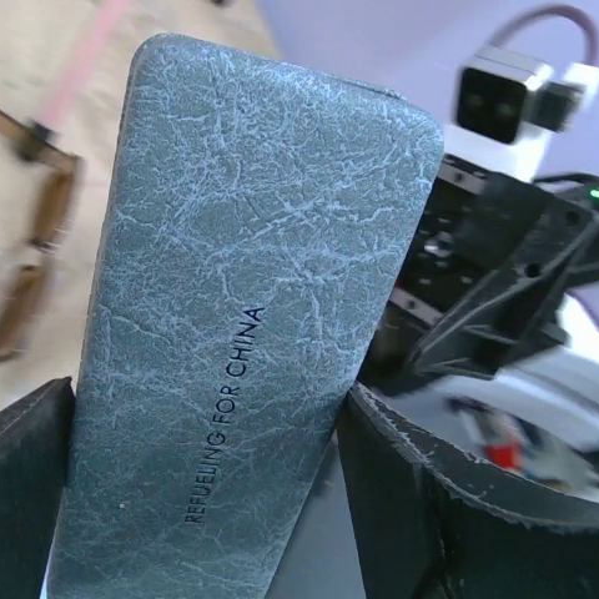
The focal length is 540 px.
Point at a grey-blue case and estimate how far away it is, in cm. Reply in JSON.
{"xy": [277, 159], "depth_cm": 11.3}
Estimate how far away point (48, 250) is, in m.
0.341
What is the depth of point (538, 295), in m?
0.274
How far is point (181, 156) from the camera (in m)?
0.111
